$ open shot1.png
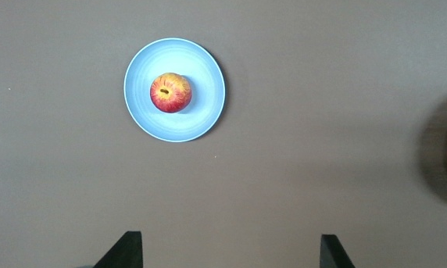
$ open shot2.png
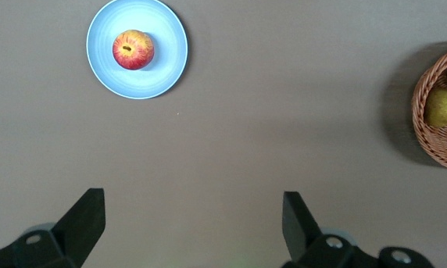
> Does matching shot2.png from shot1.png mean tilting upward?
no
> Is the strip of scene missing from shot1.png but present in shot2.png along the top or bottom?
bottom
